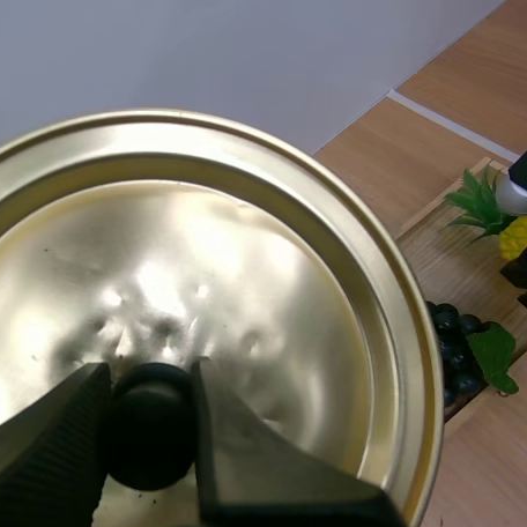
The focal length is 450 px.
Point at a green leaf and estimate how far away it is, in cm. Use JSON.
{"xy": [494, 346], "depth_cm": 35.0}
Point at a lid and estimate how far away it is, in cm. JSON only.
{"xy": [127, 239], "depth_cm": 16.9}
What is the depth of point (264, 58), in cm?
40.1
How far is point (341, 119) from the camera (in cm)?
53.9
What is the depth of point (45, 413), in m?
0.091
